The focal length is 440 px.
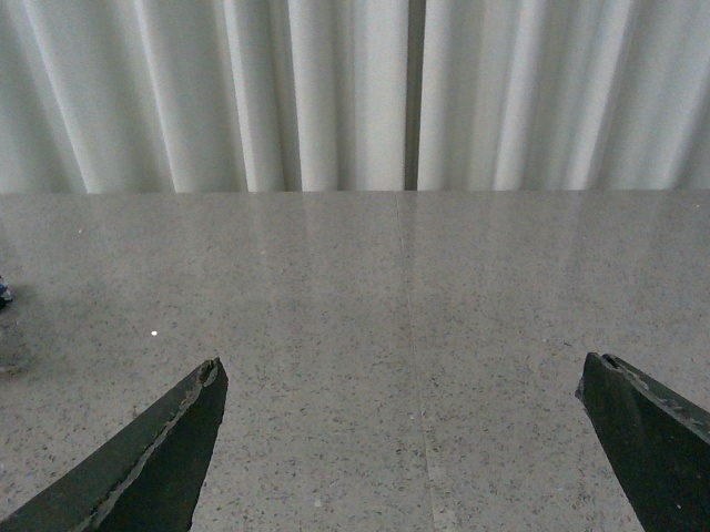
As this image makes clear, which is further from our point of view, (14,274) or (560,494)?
(14,274)

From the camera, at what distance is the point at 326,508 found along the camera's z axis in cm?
24.0

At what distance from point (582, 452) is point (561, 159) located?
20.62 inches

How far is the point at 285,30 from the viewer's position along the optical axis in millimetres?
594

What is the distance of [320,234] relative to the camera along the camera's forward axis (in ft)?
1.751

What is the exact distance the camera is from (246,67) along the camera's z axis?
597mm

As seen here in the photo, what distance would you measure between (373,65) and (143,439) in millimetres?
617

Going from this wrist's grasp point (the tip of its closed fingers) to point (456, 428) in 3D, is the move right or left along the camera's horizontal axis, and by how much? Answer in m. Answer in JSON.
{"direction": "right", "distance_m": 0.057}

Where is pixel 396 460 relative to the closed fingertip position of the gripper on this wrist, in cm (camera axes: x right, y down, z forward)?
(1.7, 9.1, 16.4)

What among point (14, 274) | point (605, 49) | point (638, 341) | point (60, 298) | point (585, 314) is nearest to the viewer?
point (638, 341)

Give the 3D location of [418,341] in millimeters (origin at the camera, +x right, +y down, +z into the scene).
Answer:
(51, 57, 358)

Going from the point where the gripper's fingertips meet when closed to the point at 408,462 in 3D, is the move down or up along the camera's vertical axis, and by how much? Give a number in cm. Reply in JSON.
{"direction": "down", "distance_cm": 9.2}

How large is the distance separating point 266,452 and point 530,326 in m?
0.236

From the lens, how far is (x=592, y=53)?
1.945 ft

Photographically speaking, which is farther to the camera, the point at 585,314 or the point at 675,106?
the point at 675,106

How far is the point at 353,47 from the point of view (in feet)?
1.995

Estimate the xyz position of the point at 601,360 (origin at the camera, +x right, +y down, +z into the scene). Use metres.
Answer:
(0.053, 0.019, 0.094)

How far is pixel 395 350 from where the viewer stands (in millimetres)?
349

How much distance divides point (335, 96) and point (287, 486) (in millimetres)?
542

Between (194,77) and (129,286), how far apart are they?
345 millimetres

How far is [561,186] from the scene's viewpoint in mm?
687

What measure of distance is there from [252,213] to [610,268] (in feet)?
1.419

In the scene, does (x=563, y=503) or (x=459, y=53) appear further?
(x=459, y=53)

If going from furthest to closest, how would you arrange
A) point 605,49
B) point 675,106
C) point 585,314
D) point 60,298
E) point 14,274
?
point 675,106 → point 605,49 → point 14,274 → point 60,298 → point 585,314

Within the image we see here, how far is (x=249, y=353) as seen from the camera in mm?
349

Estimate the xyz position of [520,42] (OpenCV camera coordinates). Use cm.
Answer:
(21.7, -30.1, 57.5)

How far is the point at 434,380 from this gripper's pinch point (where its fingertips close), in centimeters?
23.3
